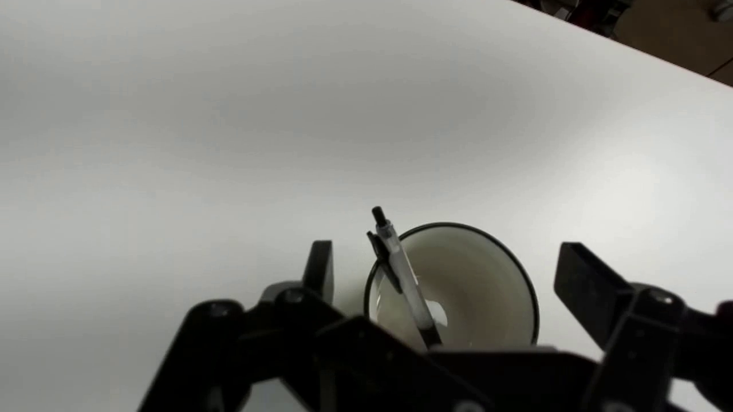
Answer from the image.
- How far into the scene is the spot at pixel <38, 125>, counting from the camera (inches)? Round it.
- I'd estimate 13 in.
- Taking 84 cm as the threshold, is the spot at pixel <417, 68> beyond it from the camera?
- Nope.
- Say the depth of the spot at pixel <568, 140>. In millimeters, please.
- It's about 362 mm away.
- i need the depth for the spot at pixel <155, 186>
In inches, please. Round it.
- Looks like 13 in.
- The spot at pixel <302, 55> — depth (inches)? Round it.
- 15 in, roughly.
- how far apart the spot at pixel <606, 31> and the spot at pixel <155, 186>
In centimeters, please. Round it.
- Roughly 50 cm.
